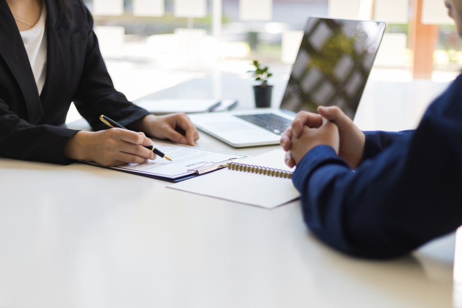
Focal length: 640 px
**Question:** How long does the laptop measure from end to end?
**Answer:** 40.2 centimeters.

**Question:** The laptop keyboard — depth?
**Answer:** 127.5 centimeters.

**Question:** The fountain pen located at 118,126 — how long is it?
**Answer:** 13.6 centimeters.

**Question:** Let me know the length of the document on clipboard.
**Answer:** 25.9 centimeters.

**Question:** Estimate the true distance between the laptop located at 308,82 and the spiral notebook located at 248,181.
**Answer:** 49.9 centimeters.

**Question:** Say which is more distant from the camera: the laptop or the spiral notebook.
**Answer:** The laptop.

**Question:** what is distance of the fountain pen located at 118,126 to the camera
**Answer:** 104.8 centimeters.

